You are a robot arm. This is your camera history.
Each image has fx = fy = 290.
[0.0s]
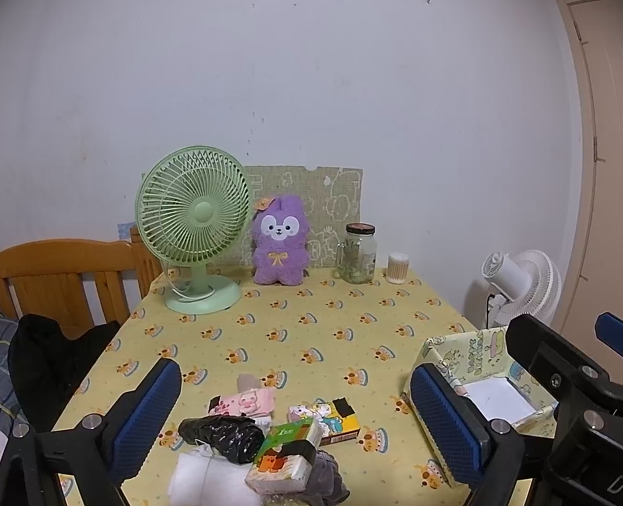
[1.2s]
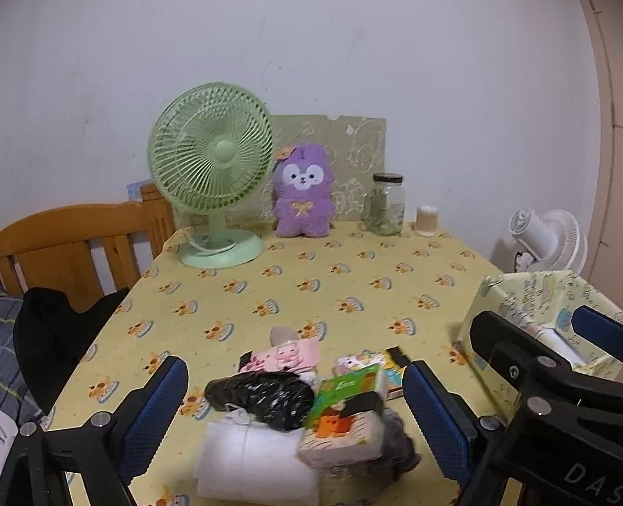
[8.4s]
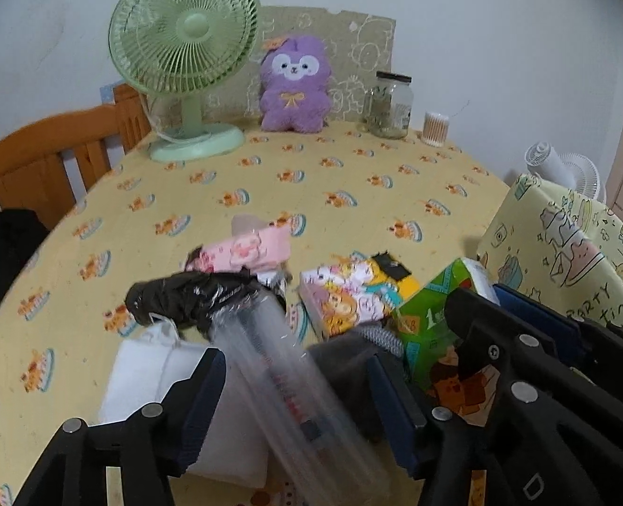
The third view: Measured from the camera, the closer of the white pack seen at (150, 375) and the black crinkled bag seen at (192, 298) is the white pack.
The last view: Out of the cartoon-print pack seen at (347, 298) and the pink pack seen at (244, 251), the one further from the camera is the pink pack.
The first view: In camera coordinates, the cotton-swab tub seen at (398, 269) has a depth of 713 mm.
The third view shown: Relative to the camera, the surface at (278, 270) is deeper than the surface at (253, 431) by 83 mm.
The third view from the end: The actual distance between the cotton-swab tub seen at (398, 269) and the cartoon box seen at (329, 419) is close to 499 mm.
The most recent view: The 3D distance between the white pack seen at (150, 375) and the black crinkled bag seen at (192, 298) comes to 48 mm.
